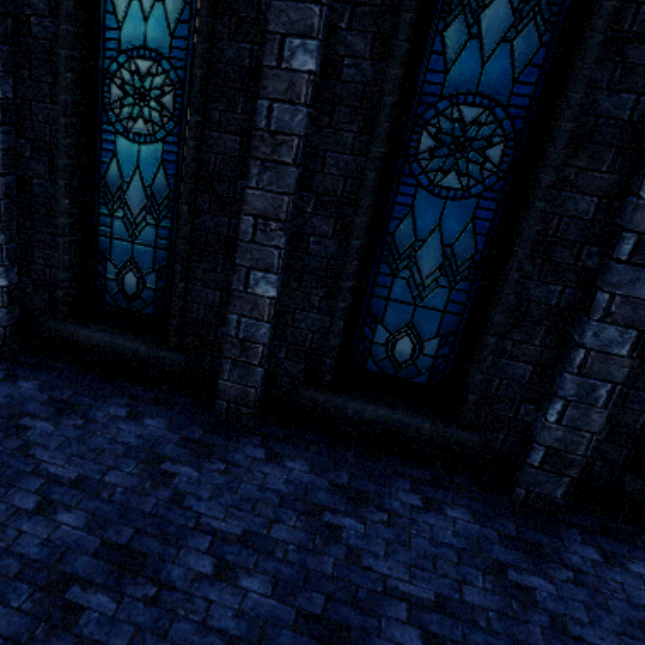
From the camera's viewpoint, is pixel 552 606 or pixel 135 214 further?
pixel 135 214

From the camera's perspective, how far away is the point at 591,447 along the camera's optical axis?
16.9ft

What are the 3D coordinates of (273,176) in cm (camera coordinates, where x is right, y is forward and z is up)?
(-45, 474, 127)

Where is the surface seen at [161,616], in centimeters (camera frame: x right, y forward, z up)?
(-107, 343, -193)

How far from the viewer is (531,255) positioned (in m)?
4.93

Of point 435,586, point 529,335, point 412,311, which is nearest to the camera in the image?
point 435,586

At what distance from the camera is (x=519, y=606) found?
4.31 meters

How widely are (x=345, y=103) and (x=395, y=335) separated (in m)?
2.23

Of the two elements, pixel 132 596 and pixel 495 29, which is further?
pixel 495 29

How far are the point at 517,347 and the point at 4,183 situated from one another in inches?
207

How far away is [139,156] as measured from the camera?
5.37m

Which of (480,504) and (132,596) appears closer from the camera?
(132,596)

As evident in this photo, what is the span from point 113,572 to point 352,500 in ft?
7.13

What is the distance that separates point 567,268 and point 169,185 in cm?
373

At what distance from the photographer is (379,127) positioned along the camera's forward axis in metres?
4.64

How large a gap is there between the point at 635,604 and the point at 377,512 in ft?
6.60

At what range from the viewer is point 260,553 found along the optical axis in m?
4.14

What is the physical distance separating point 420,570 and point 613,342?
7.87ft

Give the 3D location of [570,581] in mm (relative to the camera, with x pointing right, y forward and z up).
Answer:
(1934, 4697, -2069)

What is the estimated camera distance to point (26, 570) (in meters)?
3.47

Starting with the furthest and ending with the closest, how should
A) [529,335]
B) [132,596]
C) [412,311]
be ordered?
[412,311] > [529,335] > [132,596]

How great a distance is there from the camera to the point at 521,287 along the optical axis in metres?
5.03

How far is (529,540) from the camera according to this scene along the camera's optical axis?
5053 mm
